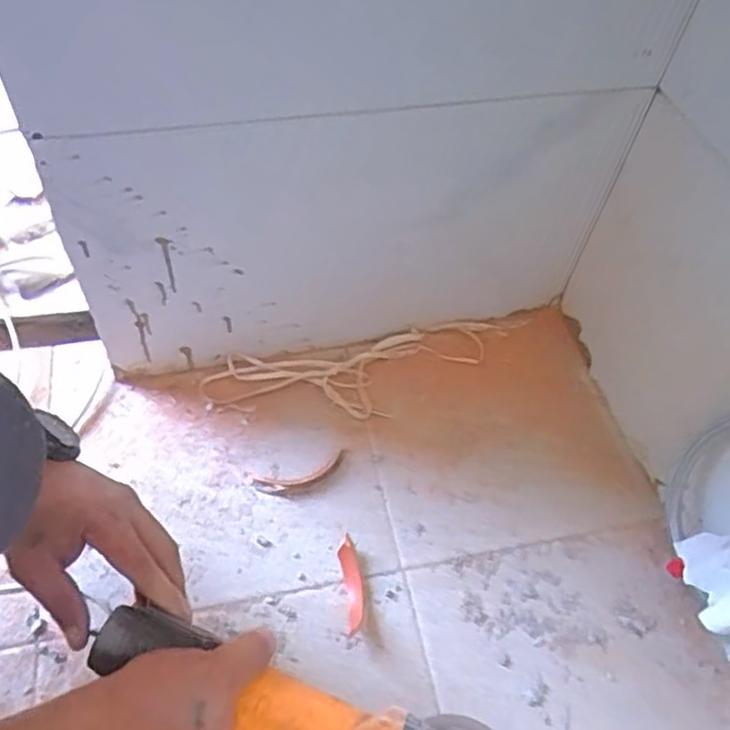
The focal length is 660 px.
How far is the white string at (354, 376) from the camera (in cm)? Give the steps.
Edge pixels: (206, 376), (502, 332)
Actual size: about 30.3 cm
Apparent size = sqrt((502 - 206)^2 + (376 - 332)^2) = 299 px
Distance from the camera = focal length * actual size / apparent size = 660 * 30.3 / 299 = 66.9 cm
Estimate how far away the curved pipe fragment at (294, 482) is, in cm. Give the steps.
Edge pixels: (250, 483), (344, 455)
Actual size: about 8.9 cm
Apparent size = sqrt((344 - 250)^2 + (483 - 455)^2) = 98 px
Distance from the camera = focal length * actual size / apparent size = 660 * 8.9 / 98 = 59.9 cm
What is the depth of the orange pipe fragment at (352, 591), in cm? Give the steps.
Edge pixels: (345, 533), (359, 632)
Actual size: about 8.3 cm
Apparent size = sqrt((359 - 345)^2 + (632 - 533)^2) = 100 px
Distance from the camera = focal length * actual size / apparent size = 660 * 8.3 / 100 = 54.8 cm
